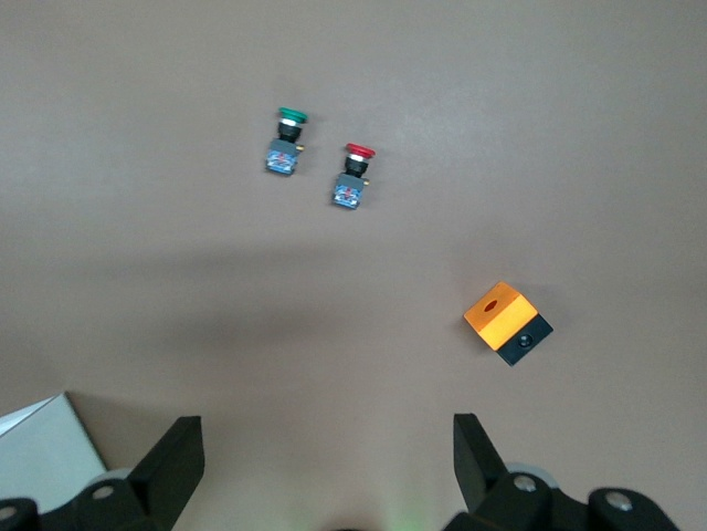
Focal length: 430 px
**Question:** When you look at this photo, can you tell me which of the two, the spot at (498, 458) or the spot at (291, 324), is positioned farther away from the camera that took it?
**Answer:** the spot at (291, 324)

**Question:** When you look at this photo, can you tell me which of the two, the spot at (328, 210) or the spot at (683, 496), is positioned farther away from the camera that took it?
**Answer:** the spot at (683, 496)

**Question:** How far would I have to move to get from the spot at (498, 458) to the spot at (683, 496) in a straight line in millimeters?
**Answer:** 791 mm

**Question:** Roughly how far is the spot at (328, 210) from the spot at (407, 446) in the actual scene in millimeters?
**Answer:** 373 mm

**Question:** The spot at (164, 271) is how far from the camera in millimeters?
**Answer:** 590 mm

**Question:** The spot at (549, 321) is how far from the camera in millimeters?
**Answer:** 609 mm

